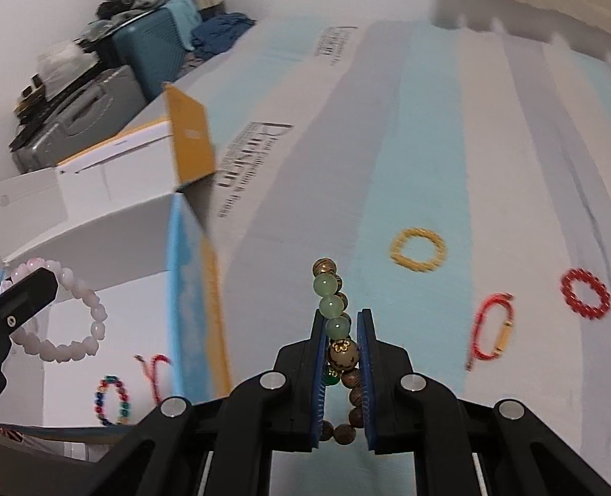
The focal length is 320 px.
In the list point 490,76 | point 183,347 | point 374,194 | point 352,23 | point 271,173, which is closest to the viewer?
point 183,347

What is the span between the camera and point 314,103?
0.65 m

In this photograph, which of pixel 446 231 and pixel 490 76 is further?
pixel 490 76

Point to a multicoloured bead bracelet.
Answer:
(111, 399)

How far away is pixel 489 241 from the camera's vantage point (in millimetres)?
360

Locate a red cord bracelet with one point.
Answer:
[493, 332]

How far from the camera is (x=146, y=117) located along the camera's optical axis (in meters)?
0.79

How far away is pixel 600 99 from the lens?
53.0 cm

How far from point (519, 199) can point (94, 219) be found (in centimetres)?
57.5

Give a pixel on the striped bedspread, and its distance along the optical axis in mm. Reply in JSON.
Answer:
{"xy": [571, 164], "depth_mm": 422}

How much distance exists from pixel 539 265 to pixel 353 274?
0.24 meters

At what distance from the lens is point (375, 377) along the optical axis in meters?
0.08

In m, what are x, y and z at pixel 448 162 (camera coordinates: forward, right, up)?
(0.464, 0.227, 0.139)

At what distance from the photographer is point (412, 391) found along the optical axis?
69 mm

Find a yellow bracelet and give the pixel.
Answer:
[418,250]

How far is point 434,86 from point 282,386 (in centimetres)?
74.6

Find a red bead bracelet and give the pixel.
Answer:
(586, 293)

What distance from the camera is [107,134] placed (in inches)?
31.78

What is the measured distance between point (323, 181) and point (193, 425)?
17.22 inches

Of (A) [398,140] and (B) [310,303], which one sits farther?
(A) [398,140]

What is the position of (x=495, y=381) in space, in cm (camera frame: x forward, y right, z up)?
(26.1, 18.7, -13.8)

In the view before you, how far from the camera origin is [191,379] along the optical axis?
0.23 m
